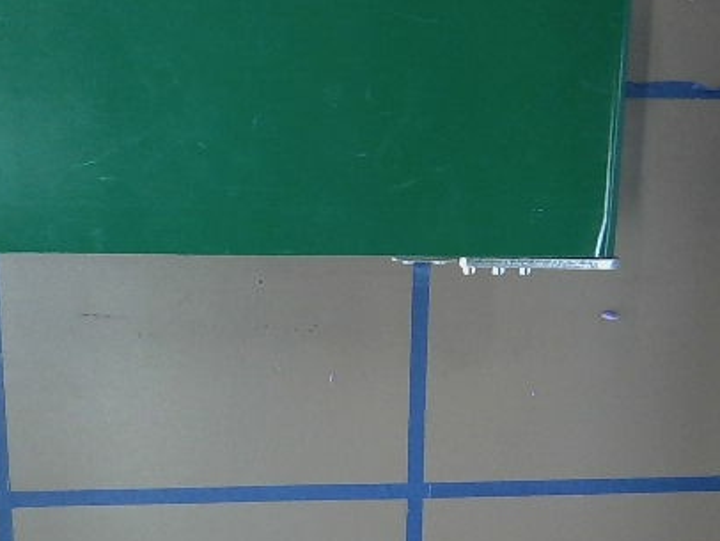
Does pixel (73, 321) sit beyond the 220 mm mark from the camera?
Yes.
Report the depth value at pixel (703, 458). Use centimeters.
Around 50.6 cm.
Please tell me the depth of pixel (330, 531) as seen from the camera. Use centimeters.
Around 49.8 cm.
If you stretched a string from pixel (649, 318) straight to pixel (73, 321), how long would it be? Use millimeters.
Around 336 mm.
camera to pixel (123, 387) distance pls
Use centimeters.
Around 47.4 cm.
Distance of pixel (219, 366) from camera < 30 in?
Yes.
